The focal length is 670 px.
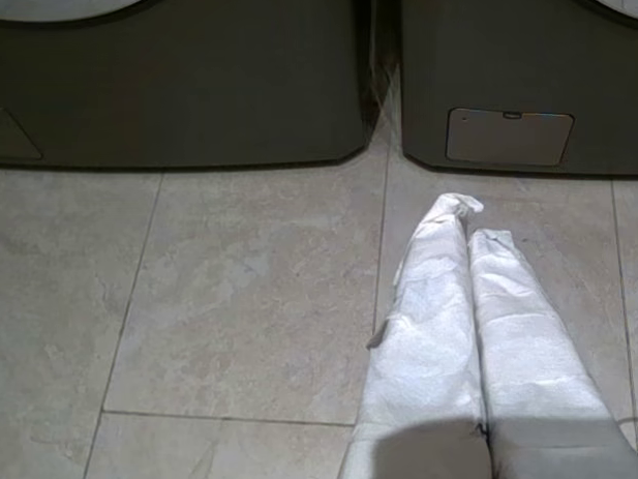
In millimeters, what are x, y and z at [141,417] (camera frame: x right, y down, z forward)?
(-239, 244, 946)

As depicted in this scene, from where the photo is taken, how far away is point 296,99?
95.9cm

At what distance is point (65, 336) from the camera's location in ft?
3.360

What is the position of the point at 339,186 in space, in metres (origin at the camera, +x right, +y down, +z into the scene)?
(0.036, -0.081, 1.084)

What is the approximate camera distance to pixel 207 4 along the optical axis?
0.820 meters

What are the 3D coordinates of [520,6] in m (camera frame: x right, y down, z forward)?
(0.227, -0.261, 0.752)

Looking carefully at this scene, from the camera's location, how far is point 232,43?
0.875 meters

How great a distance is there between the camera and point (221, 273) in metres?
1.036

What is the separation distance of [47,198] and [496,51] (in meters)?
0.747

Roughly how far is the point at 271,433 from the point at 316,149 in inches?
16.96

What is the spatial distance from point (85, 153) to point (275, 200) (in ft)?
0.978

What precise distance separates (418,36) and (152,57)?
0.336 metres

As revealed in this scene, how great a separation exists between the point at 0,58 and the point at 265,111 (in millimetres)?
335

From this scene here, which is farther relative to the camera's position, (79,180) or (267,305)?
(79,180)

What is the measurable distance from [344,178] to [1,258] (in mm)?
543

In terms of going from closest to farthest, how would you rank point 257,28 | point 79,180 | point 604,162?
1. point 257,28
2. point 604,162
3. point 79,180

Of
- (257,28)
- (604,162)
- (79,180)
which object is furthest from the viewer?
(79,180)

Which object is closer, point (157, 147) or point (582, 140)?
point (582, 140)

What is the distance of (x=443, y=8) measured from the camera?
0.776 m

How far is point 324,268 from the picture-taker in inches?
39.95

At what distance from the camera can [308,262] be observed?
102.5 centimetres

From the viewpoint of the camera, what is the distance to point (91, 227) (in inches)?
43.81
